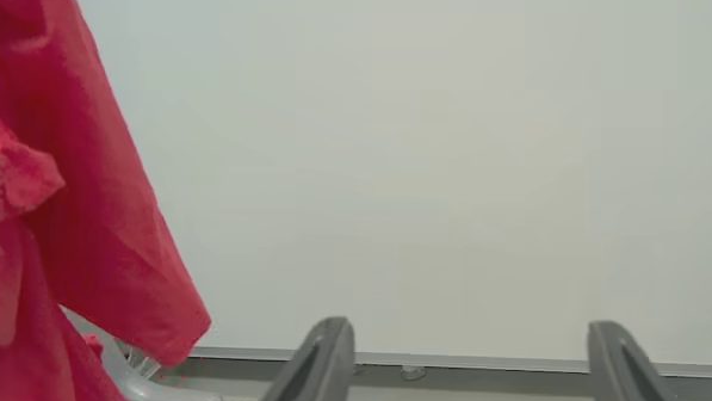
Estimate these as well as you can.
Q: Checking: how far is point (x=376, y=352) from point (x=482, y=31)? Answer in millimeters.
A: roughly 416 mm
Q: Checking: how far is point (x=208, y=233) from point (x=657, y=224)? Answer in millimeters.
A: roughly 529 mm
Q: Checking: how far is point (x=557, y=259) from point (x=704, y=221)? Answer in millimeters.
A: roughly 154 mm
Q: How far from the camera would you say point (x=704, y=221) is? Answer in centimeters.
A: roughly 54.6 cm
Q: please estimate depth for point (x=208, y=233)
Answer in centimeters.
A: roughly 76.3 cm
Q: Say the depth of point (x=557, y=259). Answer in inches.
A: roughly 24.3 in
